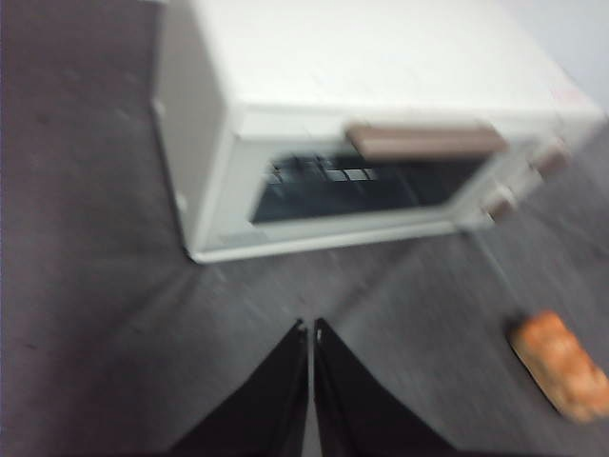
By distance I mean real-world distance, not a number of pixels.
[request] Give me the direct distance from pixel <90, 267> to pixel <274, 69>.
[reply] ~0.230 meters
[request] I want the depth gap: how far behind pixel <224, 196> is pixel <62, 253>?
[reply] ~0.056 meters
[request] Measure pixel <88, 188> to pixel <522, 384>, straight line.
[reply] ~0.469 meters
[request] Which of pixel <274, 69> or pixel <90, 267> is the shorter distance from the camera?
[reply] pixel <274, 69>
[request] From this vantage point, how far off is pixel <522, 384>?
[reply] ~0.441 meters
[request] Can you tell how far pixel <461, 44> is from the camera?
[reply] ~0.382 meters
